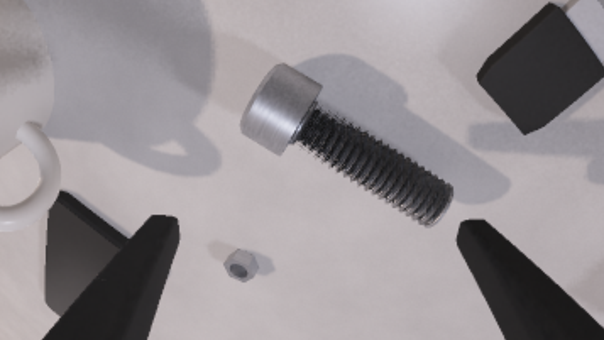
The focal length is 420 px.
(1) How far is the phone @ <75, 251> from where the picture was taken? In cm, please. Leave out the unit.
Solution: 21.2
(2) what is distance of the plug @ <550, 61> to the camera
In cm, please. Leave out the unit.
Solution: 9.6
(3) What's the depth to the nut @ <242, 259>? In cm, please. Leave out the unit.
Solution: 17.5
